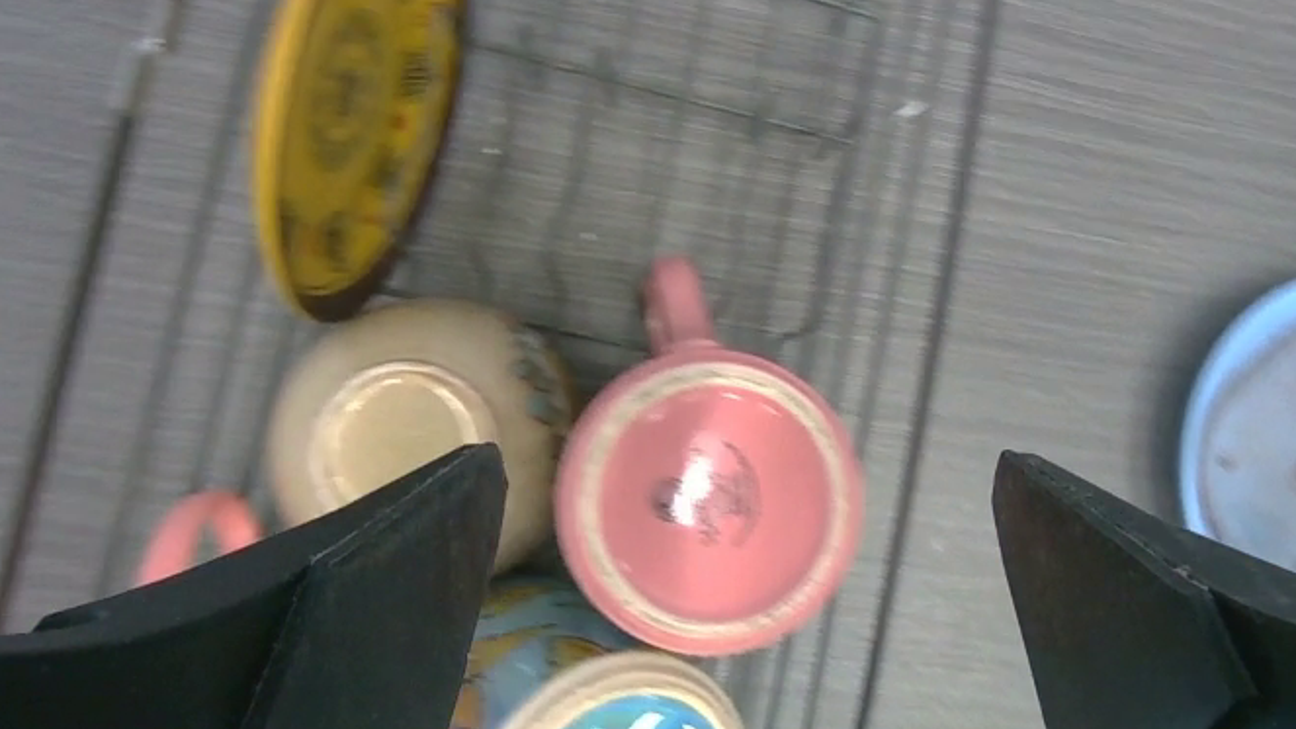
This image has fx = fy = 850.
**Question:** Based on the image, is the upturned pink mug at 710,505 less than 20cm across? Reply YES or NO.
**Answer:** YES

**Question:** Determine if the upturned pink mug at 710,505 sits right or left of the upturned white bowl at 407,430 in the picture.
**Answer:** right

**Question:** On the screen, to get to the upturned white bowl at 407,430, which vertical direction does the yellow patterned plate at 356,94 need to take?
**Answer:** down

